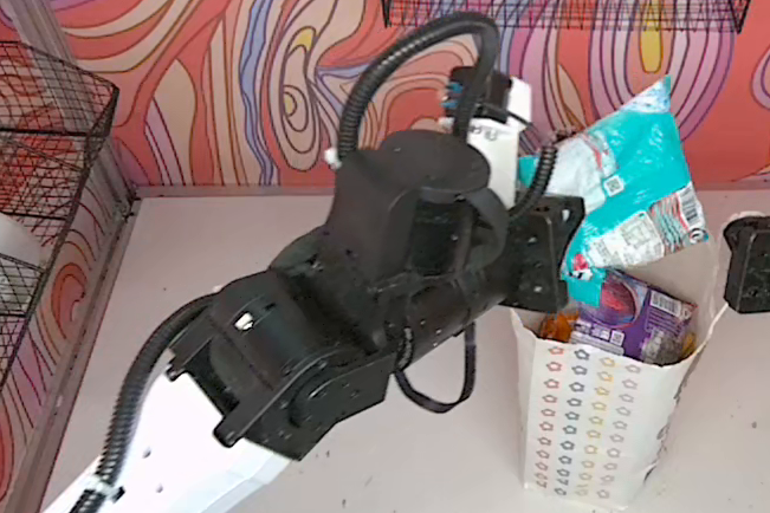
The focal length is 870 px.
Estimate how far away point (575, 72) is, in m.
1.148
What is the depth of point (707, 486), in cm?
94.6
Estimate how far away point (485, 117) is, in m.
0.498
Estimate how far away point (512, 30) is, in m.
1.101
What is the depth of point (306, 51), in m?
1.113
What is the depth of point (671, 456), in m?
0.970
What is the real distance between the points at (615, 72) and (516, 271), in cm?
69.5
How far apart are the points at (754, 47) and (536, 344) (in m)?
0.590
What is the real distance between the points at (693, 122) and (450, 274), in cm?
84.4
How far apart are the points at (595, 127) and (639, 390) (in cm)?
26.3
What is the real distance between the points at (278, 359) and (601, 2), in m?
0.804
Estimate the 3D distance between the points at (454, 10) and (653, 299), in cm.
46.3
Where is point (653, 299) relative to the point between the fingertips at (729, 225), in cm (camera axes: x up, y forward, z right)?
-6.7, 11.6, -4.3
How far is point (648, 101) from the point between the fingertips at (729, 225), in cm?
16.3
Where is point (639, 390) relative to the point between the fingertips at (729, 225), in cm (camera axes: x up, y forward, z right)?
-14.4, 3.2, -7.1
